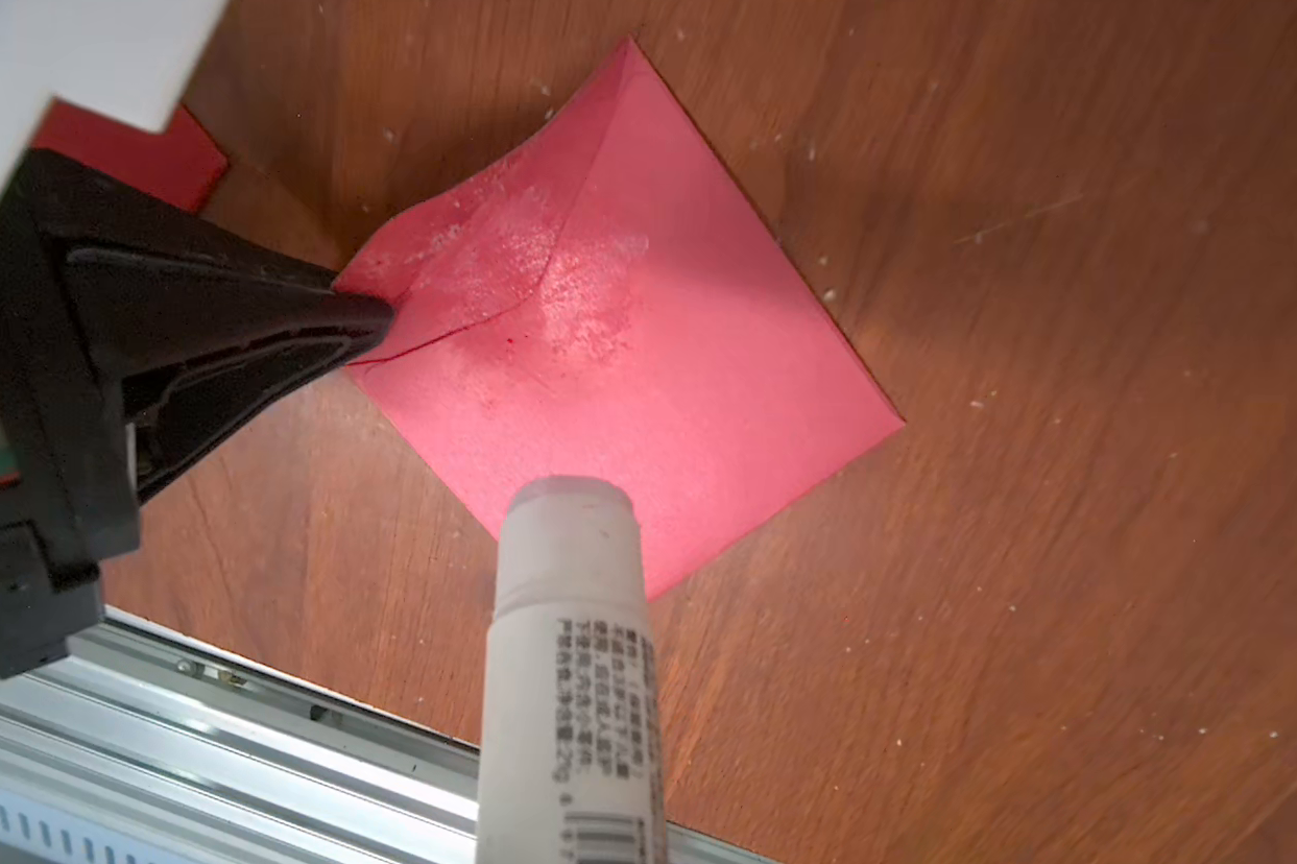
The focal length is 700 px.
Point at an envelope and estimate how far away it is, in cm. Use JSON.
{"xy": [646, 388], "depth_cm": 18.4}
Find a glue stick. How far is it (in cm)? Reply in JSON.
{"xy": [567, 714], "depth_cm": 8.4}
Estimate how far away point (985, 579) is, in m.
0.187
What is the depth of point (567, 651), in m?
0.088
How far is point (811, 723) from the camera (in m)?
0.217
